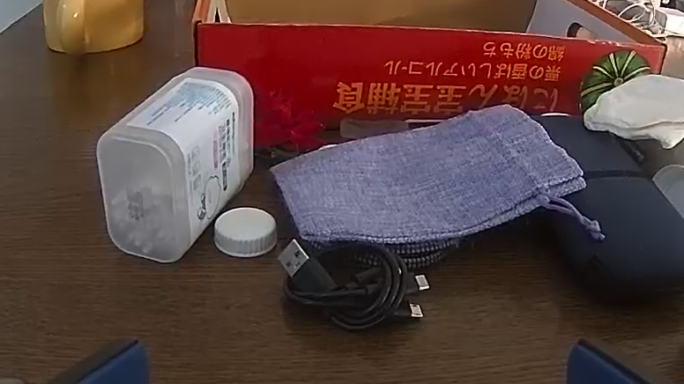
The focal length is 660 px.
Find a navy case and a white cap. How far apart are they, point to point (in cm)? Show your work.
Navy case: at (620, 230), depth ≈ 28.6 cm
White cap: at (245, 232), depth ≈ 29.7 cm
Gap in the image plane ≈ 17.2 cm
Depth gap = 29.7 − 28.6 = 1.1 cm
Total distance = √(gap in the image plane² + depth gap²) = √(17.2² + 1.1²) = 17.2 cm
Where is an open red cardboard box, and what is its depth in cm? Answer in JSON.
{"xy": [408, 58], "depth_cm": 40.3}
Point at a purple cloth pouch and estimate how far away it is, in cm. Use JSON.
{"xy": [426, 181], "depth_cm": 32.6}
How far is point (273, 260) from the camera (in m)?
0.30
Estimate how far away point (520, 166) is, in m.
0.32
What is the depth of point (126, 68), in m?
0.51
